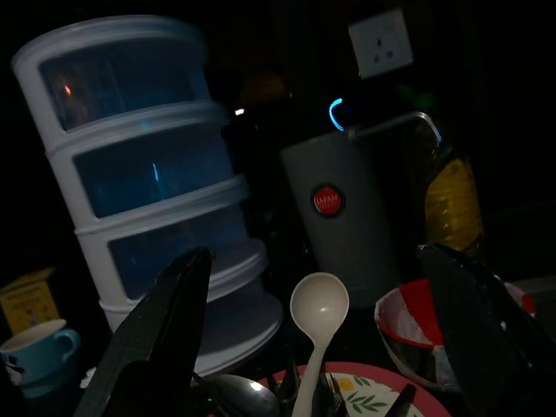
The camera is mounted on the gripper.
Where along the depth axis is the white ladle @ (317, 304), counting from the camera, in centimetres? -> around 43.6 cm
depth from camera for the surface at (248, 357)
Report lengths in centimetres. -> around 43.1 cm
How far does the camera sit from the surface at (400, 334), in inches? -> around 14.2 in
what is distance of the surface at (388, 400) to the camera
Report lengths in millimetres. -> around 294 mm
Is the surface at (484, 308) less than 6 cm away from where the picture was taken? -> no
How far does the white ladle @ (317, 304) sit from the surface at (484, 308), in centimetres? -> around 37.6 cm
